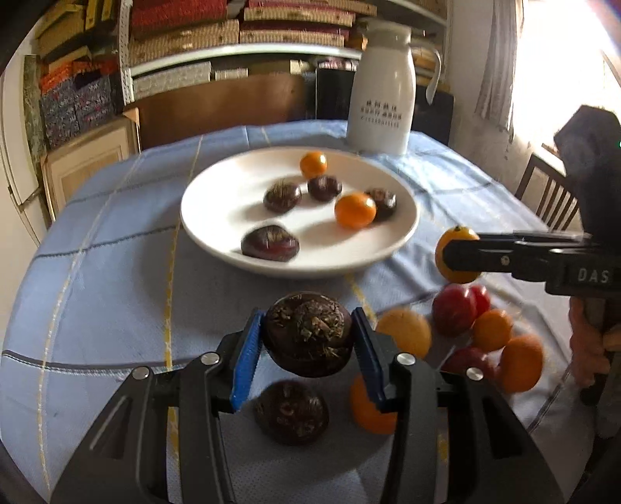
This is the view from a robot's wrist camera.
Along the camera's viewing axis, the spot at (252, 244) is 18.0 centimetres out.
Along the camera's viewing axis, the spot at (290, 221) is 24.6 centimetres out.
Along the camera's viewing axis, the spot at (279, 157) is 33.4 centimetres out.
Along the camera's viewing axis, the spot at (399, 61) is 32.0 centimetres out.
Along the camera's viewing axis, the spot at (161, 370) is 13.1 centimetres out.
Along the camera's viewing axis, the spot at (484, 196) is 34.8 centimetres out.
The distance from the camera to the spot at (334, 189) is 26.9 centimetres.
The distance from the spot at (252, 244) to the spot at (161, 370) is 11.8 centimetres.
